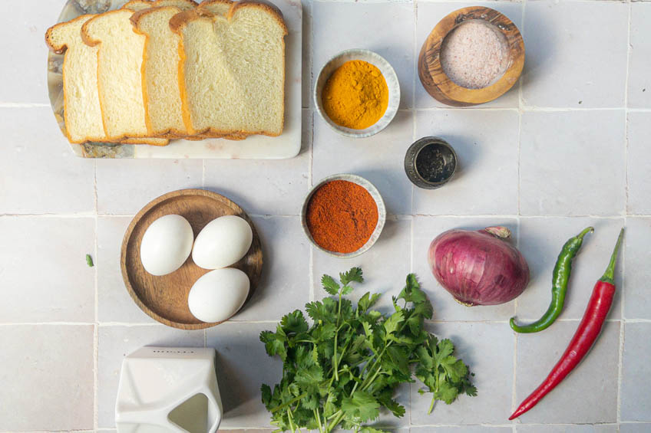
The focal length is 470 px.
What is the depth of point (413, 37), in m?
0.446
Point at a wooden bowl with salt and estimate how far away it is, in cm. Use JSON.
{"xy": [470, 58], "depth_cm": 41.2}
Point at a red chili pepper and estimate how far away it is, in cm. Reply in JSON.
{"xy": [579, 336], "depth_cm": 45.1}
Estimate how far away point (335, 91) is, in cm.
42.1
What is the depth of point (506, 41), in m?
0.409
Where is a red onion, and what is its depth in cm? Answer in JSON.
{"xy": [478, 266], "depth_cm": 40.5}
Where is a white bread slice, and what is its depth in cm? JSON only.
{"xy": [118, 72], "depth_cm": 40.3}
